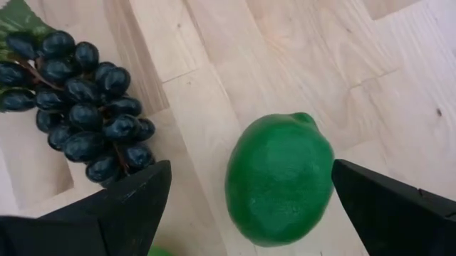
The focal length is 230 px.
Q: To crop this photo so the green leaf at <19, 20> is cut out but the big bumpy green lime at <278, 182> stays in, which side should be trimmed: left or right?
A: left
Q: Which side of the photo, top or bottom, should a crop start from so that the green leaf at <19, 20> disappears before the big bumpy green lime at <278, 182>?
A: top
Q: If the photo were rotated 180 degrees, would the green leaf at <19, 20> be to the left or right of the big bumpy green lime at <278, 182>?
A: right
